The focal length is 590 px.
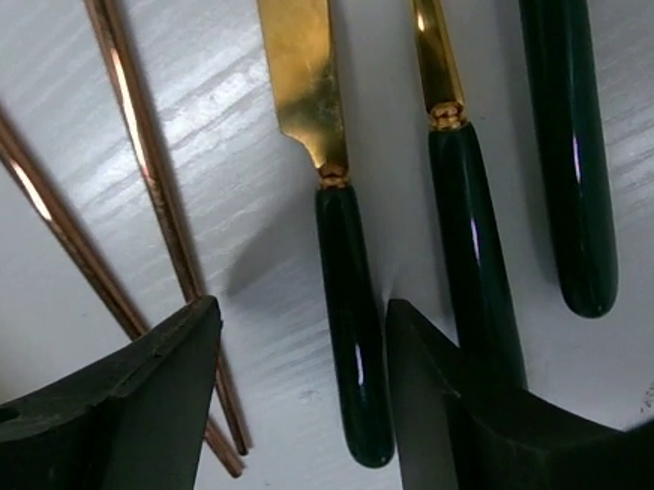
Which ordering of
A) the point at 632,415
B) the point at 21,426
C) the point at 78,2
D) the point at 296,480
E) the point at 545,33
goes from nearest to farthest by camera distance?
the point at 21,426, the point at 545,33, the point at 78,2, the point at 632,415, the point at 296,480

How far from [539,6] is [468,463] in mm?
83

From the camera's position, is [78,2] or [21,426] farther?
[78,2]

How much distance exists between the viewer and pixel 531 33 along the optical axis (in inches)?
4.29

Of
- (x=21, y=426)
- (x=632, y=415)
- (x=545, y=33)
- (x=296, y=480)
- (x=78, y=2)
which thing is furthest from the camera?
(x=296, y=480)

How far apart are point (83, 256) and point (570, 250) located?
0.121 meters

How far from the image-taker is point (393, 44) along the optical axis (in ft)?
0.402

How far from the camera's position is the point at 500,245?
131 mm

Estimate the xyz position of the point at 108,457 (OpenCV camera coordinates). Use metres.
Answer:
(-0.027, 0.026, 0.073)

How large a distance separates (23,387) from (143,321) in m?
0.052

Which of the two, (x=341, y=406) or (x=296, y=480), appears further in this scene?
(x=296, y=480)

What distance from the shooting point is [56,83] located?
0.137 metres

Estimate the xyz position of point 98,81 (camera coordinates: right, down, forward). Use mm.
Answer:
(-53, -38, 136)

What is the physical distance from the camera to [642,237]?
0.435 feet

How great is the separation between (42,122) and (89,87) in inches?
0.64

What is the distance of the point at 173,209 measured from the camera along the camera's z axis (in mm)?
147

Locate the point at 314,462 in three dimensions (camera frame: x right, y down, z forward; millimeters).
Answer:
(-4, 65, 178)

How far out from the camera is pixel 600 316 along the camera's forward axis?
0.143m

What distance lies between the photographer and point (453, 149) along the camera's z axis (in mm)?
122

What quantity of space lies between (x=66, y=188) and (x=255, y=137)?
0.174 feet

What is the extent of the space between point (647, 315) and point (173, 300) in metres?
0.120

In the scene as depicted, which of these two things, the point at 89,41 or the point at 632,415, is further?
the point at 632,415

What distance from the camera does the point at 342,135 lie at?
12.9cm
